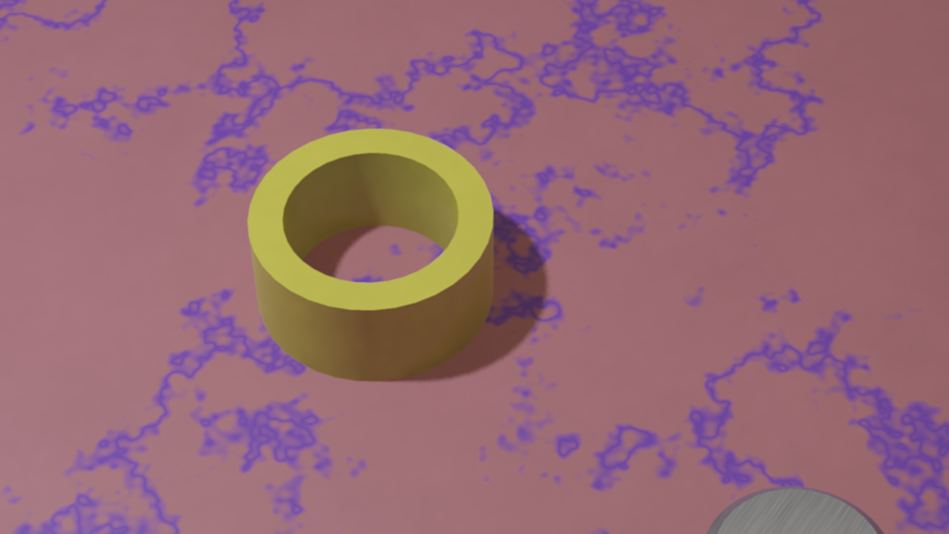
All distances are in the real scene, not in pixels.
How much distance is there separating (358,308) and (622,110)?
20.8 centimetres

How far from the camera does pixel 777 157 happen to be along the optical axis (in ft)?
3.25

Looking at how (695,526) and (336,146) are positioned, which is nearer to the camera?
(695,526)

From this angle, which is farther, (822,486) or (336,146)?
(336,146)

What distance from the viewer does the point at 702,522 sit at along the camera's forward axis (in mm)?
857

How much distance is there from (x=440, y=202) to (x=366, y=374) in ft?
0.28

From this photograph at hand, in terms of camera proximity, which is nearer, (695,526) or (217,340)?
(695,526)

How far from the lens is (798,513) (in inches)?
28.06

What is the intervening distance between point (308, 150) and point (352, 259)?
0.184 feet

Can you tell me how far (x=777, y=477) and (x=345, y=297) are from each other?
19.4 centimetres

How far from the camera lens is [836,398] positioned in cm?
89.8

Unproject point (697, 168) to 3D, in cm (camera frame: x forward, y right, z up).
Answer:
(98.8, 10.5, 4.6)

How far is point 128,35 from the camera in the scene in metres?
1.05

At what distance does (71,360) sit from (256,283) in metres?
0.09

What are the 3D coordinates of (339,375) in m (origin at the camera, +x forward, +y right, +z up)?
(0.906, -0.058, -0.047)

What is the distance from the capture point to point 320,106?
40.05 inches

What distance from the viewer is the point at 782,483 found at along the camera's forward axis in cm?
86.9

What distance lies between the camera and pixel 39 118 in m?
1.01

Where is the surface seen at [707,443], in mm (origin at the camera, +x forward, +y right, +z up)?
(883, 98, -74)

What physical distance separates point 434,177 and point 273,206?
0.238 ft

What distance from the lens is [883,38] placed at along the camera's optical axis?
3.430 ft
